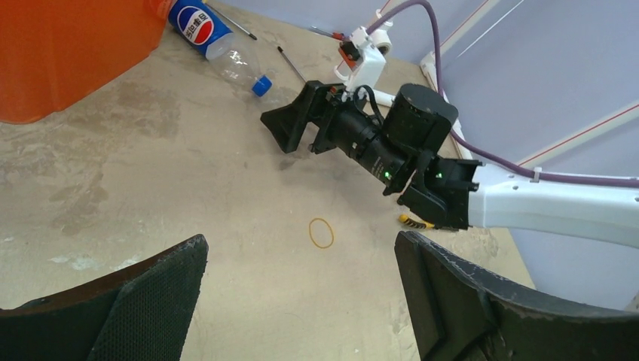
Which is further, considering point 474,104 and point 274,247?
point 474,104

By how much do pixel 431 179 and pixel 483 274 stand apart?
0.269 m

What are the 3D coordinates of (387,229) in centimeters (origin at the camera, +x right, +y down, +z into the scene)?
(10.7, 7.7, 54.9)

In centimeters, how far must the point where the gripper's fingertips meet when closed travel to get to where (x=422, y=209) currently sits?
24.5

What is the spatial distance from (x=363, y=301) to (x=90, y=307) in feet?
1.420

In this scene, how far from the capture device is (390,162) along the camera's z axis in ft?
1.232

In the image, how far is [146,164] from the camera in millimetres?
379

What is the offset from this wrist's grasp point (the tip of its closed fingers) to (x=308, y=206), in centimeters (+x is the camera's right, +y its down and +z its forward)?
(-1.6, 1.0, 33.3)

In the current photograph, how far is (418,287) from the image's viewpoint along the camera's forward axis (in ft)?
0.406

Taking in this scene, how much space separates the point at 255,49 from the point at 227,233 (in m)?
0.345

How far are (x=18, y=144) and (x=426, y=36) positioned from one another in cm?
83.1

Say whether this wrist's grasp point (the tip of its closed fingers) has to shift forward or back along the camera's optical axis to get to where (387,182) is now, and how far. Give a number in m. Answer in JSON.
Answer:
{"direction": "forward", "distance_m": 0.242}

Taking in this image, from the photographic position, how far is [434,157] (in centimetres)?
35.0

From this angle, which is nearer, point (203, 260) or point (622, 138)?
point (203, 260)

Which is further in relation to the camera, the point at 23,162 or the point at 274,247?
the point at 274,247

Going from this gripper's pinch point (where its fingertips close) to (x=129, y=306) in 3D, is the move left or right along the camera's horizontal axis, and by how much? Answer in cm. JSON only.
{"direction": "left", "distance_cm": 3.9}

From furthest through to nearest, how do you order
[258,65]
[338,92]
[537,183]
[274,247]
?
[258,65] > [274,247] > [338,92] > [537,183]

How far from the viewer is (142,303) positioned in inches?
3.29

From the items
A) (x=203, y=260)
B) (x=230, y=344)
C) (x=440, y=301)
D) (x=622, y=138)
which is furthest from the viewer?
(x=622, y=138)

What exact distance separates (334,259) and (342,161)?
0.584 feet

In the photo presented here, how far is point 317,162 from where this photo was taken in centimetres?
53.0

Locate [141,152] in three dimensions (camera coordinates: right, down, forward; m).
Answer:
(-0.218, -0.037, 0.382)

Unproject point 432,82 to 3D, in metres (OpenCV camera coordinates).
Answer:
(0.291, -0.272, 0.866)

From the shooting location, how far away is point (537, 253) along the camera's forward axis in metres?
0.768

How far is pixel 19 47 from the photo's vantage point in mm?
255

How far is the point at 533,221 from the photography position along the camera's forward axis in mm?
318

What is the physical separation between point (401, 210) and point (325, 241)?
0.592ft
